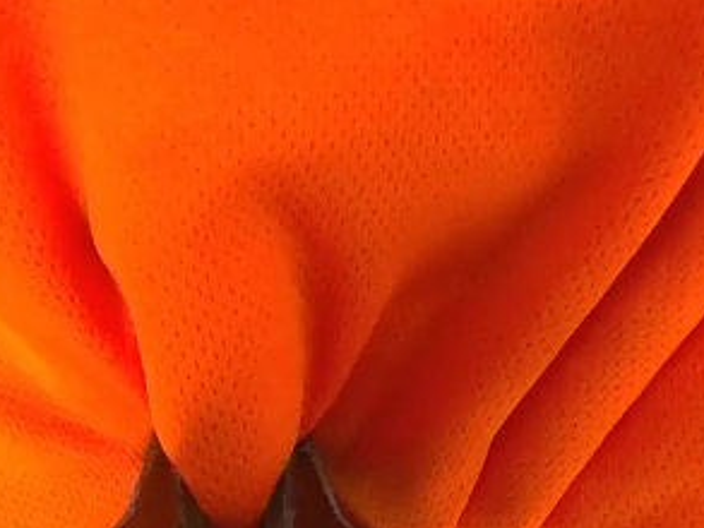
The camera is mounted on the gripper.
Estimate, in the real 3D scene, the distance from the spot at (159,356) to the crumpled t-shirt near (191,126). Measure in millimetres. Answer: 27 mm
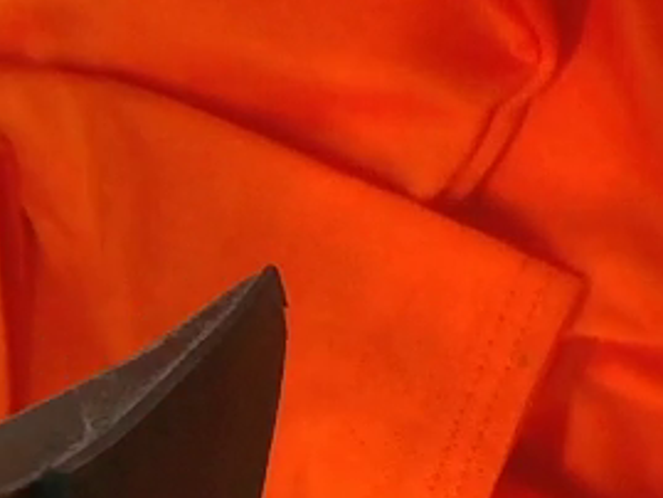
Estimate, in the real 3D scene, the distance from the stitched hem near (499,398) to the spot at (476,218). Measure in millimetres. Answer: 43 mm
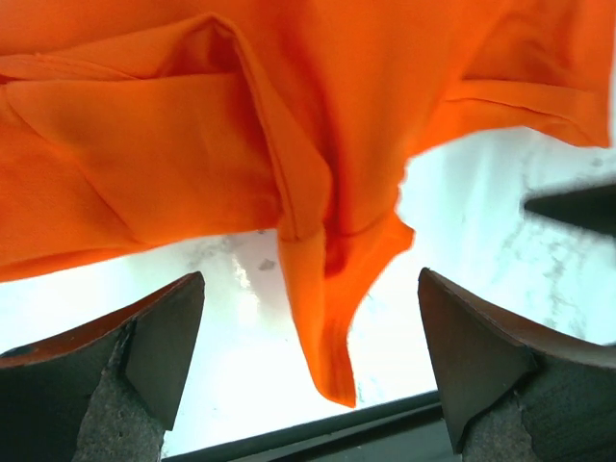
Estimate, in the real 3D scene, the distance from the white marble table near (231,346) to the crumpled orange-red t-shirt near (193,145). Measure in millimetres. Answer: 145 mm
